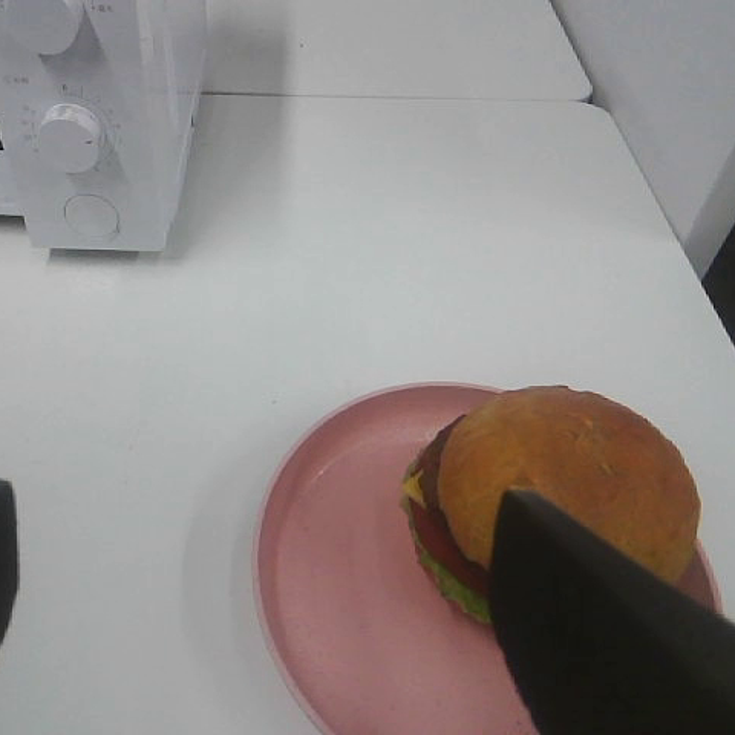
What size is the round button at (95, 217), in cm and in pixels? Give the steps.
Physical size ≈ 3.4 cm
Endpoints: (66, 217), (118, 217)
Size in the image = 118 − 66 = 52 px
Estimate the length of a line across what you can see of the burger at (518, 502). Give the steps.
Physical size ≈ 11.4 cm
Endpoints: (410, 525), (684, 467)
Size in the image = √((684 − 410)² + (525 − 467)²) = 280 px
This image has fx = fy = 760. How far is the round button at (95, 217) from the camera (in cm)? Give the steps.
Distance from the camera = focal length × physical size ÷ size in the image = 760 × 3.4 ÷ 52 = 49.7 cm
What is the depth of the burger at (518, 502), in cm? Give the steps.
Distance from the camera = focal length × physical size ÷ size in the image = 760 × 11.4 ÷ 280 = 30.9 cm
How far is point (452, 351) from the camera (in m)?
0.467
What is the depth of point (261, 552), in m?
0.348
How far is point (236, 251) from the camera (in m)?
0.535
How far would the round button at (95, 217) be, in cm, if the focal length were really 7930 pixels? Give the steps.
Distance from the camera = focal length × physical size ÷ size in the image = 7930 × 3.4 ÷ 52 = 518.5 cm
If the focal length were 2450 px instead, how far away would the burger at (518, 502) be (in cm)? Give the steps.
Distance from the camera = focal length × physical size ÷ size in the image = 2450 × 11.4 ÷ 280 = 99.8 cm
